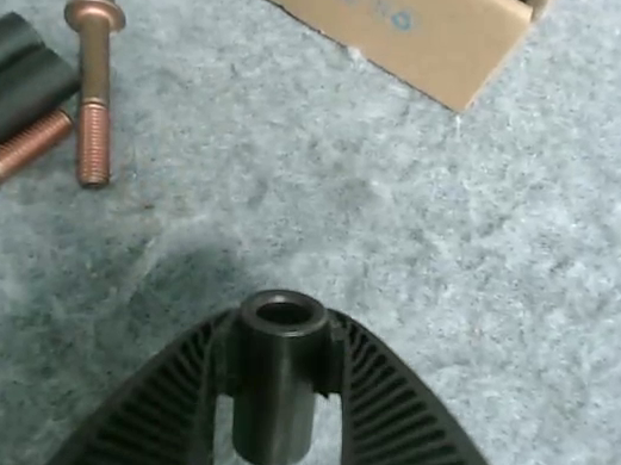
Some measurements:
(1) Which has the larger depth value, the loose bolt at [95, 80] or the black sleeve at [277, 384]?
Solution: The loose bolt
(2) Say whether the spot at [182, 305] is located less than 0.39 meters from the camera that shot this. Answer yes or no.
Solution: Yes
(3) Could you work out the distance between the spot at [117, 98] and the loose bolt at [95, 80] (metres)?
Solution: Approximately 0.010 meters
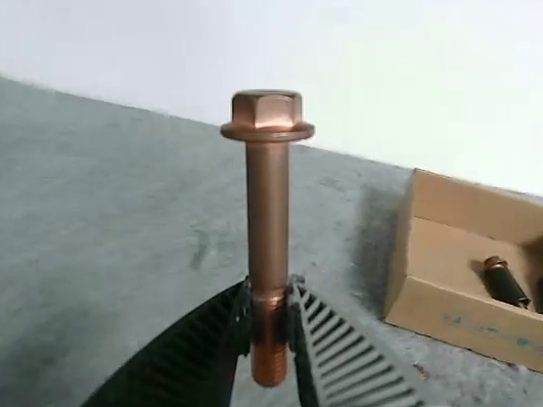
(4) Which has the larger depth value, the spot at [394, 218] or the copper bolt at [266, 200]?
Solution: The spot at [394, 218]
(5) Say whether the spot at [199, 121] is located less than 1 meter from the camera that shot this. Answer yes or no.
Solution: Yes
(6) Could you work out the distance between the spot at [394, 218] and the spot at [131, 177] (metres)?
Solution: Approximately 0.254 meters
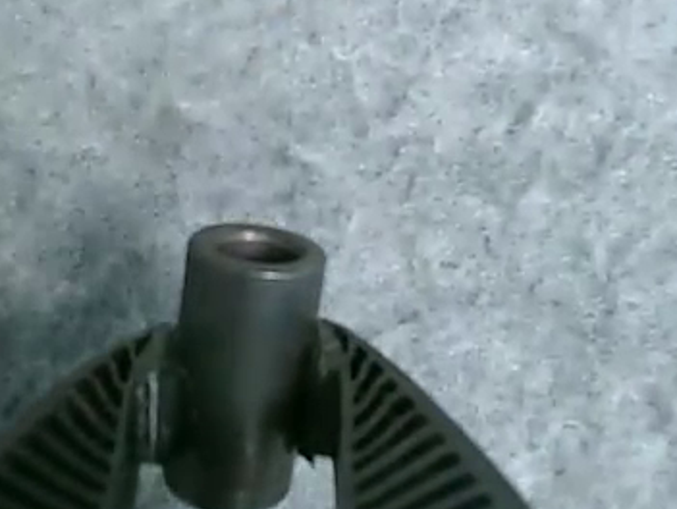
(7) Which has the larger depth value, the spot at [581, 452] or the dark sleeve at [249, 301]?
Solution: The spot at [581, 452]
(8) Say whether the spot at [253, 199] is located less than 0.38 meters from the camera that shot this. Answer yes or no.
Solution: Yes
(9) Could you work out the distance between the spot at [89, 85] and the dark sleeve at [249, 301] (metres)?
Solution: Approximately 0.105 meters
